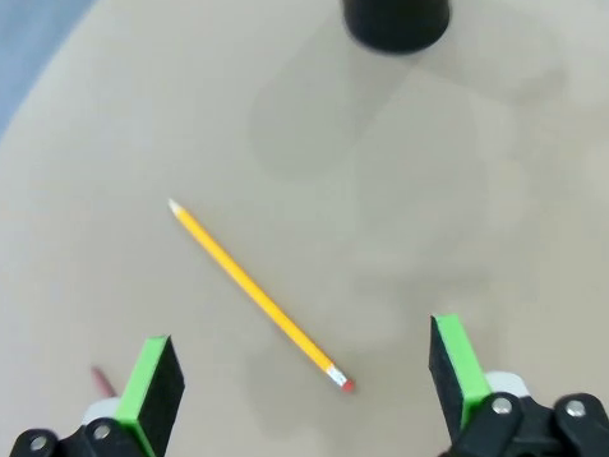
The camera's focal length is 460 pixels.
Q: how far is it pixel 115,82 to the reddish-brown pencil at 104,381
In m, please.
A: ~0.256 meters.
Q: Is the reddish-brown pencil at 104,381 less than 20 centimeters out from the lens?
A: No.
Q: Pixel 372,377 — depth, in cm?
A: ~28.3 centimeters.
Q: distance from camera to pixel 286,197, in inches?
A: ~12.5 inches.
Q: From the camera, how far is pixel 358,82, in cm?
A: ~32.1 centimeters.
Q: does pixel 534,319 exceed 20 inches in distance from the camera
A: No.
